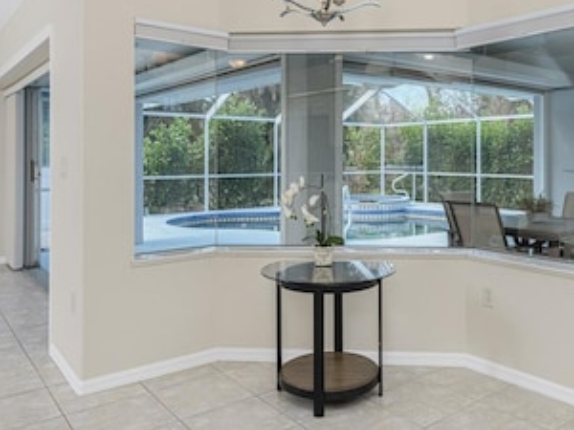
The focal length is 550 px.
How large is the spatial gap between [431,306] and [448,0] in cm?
192

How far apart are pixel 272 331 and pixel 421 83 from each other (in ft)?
6.19

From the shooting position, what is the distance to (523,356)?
3078 mm

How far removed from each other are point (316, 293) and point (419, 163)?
4.16 ft

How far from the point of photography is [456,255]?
3400 mm

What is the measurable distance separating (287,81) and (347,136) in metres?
0.55

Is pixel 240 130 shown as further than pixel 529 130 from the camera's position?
Yes

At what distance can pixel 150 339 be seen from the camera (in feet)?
11.8

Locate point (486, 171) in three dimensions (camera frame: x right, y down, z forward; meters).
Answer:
(1.27, -0.28, 3.35)

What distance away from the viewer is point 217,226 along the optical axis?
3805mm

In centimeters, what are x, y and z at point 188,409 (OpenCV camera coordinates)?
(-48, 100, 312)

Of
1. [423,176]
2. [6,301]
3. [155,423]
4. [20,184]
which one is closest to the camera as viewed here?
[155,423]

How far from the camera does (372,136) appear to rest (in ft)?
12.0

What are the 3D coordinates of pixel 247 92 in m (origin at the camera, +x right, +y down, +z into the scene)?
(-0.25, -0.84, 3.76)

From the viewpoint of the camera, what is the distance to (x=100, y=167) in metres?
3.35

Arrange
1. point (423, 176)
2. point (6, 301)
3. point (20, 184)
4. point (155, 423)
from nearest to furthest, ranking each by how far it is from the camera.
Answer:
point (155, 423)
point (423, 176)
point (6, 301)
point (20, 184)

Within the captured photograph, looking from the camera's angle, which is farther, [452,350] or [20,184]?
[20,184]

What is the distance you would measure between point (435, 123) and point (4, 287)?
15.7 ft

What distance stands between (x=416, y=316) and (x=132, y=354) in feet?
5.62

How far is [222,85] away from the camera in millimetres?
3745

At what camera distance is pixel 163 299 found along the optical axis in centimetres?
360

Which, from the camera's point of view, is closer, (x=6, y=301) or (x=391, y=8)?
(x=391, y=8)

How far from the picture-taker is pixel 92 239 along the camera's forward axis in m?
3.36
